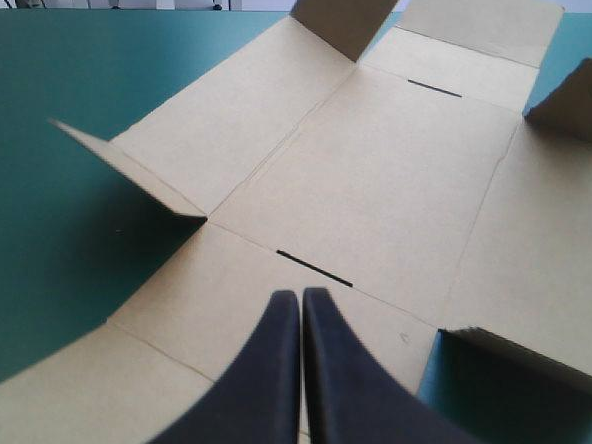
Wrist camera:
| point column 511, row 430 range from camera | 281 mm |
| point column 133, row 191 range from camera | 401 mm |
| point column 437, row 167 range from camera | 426 mm |
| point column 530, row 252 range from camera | 368 mm |
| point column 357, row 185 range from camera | 407 mm |
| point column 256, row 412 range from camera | 70 mm |
